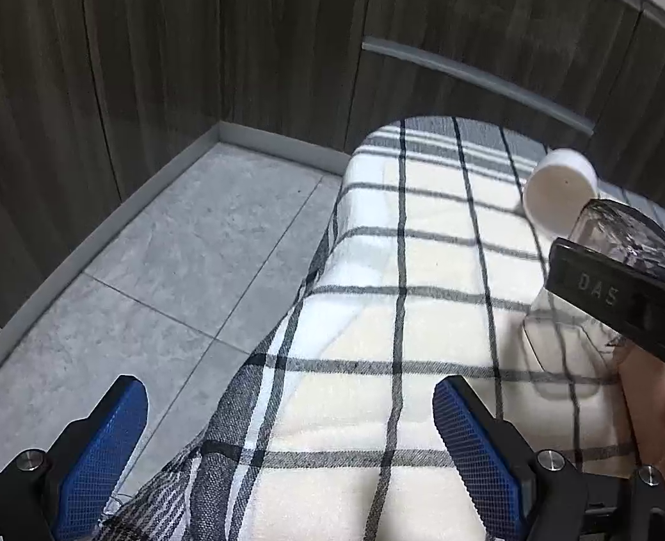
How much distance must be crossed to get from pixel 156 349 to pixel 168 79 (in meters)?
0.610

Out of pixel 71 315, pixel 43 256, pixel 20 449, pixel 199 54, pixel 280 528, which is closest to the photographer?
pixel 280 528

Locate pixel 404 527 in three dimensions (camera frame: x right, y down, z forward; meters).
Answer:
(0.035, 0.114, 0.147)

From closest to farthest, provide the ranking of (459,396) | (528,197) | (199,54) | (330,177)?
(459,396) < (528,197) < (199,54) < (330,177)

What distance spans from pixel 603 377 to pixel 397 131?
0.972 ft

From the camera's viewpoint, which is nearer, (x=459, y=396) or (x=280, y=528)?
(x=459, y=396)

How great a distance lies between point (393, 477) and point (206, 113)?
107.1 cm

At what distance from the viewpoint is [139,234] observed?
87.5 centimetres

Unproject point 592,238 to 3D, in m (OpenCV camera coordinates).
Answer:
(0.143, -0.017, 0.179)

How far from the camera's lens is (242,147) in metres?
1.169

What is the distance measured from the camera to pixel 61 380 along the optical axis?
1.984 ft

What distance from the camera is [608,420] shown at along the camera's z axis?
197mm

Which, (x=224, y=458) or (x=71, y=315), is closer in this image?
(x=224, y=458)

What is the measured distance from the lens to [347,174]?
1.057 ft

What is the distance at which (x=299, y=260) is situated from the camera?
90.9 cm

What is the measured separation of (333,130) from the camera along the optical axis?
1016 millimetres

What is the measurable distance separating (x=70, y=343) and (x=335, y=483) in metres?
0.730

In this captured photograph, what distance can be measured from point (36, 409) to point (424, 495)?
733 mm

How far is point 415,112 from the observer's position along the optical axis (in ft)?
2.953

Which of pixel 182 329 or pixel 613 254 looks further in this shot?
pixel 182 329

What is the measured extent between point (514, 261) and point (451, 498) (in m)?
0.182

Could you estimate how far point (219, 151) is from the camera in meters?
1.137

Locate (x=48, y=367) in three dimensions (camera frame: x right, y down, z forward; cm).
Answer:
(-55.6, 19.5, 61.4)
